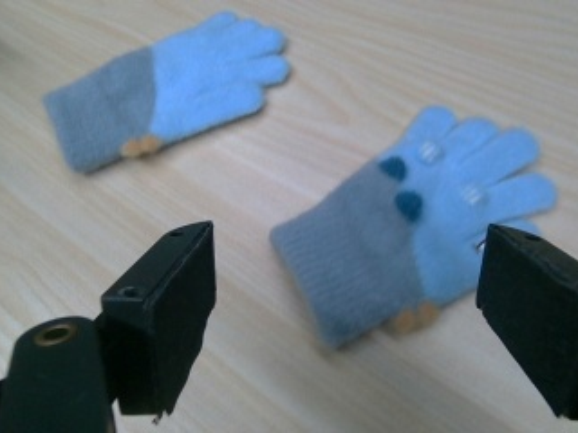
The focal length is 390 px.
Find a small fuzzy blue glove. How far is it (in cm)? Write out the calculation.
Pixel: (185, 85)
Edges: (56, 133), (283, 44)
Size in pixels = sqrt((283 - 56)^2 + (133 - 44)^2) = 244 px
Actual size ≈ 13.3 cm
Distance = focal length * actual size / size in pixels = 390 * 13.3 / 244 = 21.3 cm
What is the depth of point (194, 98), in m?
0.212
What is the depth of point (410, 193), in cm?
17.0
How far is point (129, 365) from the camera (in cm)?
6.6
